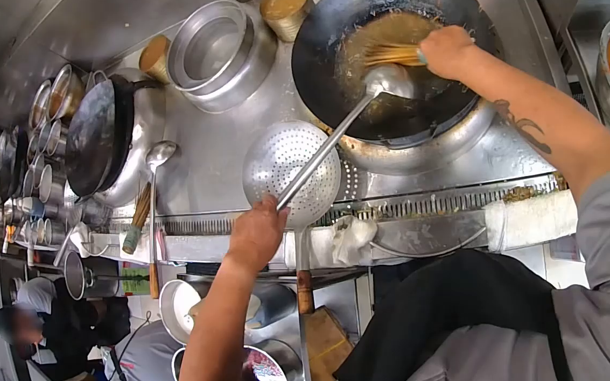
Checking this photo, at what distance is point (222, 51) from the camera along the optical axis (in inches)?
39.89

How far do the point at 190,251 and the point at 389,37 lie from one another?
0.805 meters

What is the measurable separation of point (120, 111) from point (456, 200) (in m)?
1.086

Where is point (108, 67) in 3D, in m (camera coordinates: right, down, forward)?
(-1.023, -0.557, 1.360)

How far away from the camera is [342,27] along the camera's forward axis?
750 mm

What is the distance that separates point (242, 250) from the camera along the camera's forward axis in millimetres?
504

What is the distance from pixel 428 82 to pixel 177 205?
0.871 meters

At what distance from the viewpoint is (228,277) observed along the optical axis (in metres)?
0.472

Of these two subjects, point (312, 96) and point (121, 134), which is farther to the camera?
point (121, 134)

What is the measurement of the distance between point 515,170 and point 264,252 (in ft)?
2.043

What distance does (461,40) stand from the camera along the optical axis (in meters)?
0.410

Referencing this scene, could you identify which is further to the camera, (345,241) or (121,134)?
(121,134)

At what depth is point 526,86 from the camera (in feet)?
1.072

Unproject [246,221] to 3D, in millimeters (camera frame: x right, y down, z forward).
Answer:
(-97, 52, 544)

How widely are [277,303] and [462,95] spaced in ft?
2.038

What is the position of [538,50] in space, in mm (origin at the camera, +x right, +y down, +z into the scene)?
(642, -389, 694)

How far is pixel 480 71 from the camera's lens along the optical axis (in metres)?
0.383

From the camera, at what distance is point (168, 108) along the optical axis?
1.156 metres

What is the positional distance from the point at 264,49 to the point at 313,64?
1.064 feet

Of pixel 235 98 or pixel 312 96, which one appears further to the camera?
pixel 235 98

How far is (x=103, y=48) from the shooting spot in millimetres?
1248
